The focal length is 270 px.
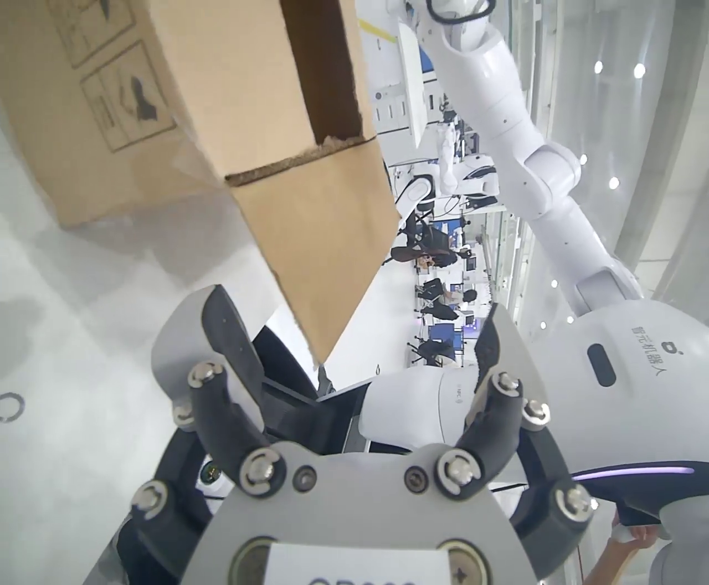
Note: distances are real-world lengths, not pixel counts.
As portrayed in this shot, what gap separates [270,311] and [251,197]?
280mm

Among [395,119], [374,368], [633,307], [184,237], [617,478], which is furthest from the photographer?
[374,368]

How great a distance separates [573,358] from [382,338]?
309.0 cm

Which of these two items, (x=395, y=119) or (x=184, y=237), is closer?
(x=184, y=237)

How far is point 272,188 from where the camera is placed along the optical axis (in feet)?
0.499

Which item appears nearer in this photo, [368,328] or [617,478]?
[617,478]

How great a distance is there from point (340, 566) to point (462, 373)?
53.6 cm

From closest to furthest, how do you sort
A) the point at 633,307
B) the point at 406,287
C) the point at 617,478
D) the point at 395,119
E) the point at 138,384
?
the point at 138,384, the point at 617,478, the point at 633,307, the point at 395,119, the point at 406,287

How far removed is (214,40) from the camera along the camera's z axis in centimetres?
10.5

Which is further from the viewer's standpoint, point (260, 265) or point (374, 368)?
point (374, 368)

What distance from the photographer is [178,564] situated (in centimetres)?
5.4

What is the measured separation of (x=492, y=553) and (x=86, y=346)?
27.7 centimetres

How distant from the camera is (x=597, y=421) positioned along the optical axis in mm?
312

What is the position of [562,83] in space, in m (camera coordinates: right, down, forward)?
(4.417, -4.620, 5.381)

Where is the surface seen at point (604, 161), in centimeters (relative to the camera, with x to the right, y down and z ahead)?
(543.0, -294.8, 552.5)

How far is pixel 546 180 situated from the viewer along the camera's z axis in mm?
466

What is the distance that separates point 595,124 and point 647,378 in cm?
793.3

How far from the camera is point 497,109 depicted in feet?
1.432

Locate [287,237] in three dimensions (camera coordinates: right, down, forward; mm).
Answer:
(-46, -34, 163)

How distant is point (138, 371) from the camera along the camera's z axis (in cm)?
22.4

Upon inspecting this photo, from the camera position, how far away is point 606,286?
1.597 feet

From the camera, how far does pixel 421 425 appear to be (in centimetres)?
49.0

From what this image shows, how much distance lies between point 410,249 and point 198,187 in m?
3.064
